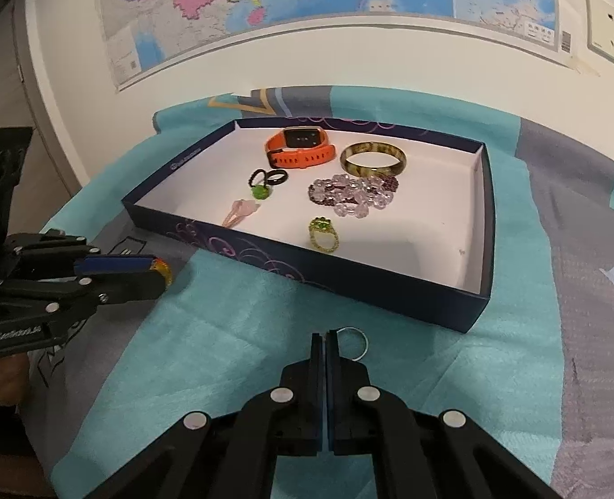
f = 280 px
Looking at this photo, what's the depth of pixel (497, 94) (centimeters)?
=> around 24.1 centimeters
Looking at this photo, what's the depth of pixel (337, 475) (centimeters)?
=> around 8.5 centimeters
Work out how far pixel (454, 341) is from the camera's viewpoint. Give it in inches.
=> around 4.6 inches
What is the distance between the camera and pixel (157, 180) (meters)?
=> around 0.253 meters
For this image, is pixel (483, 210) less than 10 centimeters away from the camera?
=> no
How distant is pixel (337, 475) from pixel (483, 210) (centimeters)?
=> around 18.4 centimeters
